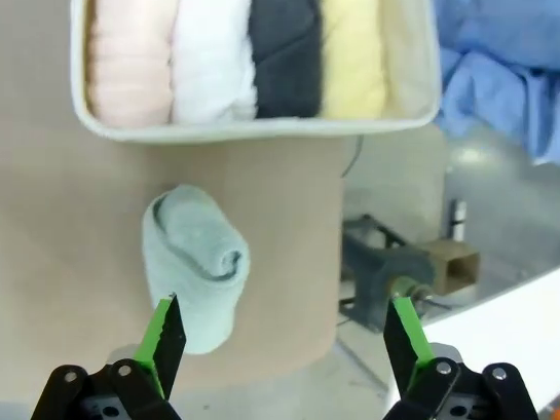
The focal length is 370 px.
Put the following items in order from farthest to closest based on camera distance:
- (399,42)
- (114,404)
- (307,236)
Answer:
(307,236) > (399,42) > (114,404)

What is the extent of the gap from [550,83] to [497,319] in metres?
0.537

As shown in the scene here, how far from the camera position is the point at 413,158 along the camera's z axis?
5.322 ft

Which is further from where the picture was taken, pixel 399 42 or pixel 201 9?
pixel 399 42

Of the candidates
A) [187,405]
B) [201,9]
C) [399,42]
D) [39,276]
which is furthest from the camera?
[187,405]

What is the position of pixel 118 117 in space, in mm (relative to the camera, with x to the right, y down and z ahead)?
(-124, -71, 263)

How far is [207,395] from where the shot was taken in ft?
4.941

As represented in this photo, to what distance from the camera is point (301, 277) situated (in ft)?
1.475

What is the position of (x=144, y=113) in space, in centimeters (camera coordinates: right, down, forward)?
(-10.6, -7.5, 27.2)

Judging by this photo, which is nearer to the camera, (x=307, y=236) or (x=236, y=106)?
(x=236, y=106)

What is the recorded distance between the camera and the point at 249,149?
0.393 m

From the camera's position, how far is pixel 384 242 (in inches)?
62.59

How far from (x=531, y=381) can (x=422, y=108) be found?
1.016m

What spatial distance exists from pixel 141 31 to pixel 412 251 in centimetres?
117.6

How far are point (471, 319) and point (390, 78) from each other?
20.53 inches

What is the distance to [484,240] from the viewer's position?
193.9cm

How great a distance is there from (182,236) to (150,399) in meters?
0.158

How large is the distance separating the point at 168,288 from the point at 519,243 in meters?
2.452

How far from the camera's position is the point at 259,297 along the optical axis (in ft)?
1.428

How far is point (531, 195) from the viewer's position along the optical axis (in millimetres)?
2047

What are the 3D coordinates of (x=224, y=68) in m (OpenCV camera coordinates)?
(-0.045, -0.115, 0.287)

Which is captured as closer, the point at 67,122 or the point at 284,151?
the point at 67,122

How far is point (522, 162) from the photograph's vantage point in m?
1.947
